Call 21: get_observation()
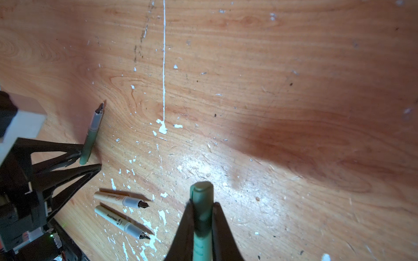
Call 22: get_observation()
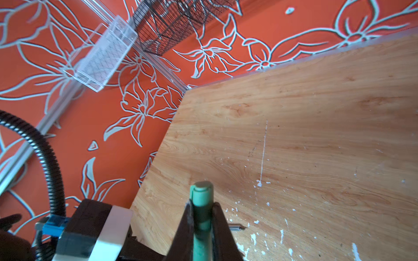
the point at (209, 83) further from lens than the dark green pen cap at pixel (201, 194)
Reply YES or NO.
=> YES
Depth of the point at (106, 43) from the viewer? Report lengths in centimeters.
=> 51.4 cm
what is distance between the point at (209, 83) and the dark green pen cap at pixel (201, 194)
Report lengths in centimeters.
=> 74.1 cm
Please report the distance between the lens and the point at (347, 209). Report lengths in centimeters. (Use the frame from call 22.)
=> 26.2 cm
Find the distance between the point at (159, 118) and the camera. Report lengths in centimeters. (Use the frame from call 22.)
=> 82.1 cm
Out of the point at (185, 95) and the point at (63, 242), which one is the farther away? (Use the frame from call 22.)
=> the point at (185, 95)
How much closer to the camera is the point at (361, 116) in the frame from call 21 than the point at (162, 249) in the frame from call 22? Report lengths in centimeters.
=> 37.4 cm
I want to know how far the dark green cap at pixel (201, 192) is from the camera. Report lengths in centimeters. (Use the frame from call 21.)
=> 8.5 cm
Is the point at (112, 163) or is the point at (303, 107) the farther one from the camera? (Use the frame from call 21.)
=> the point at (112, 163)
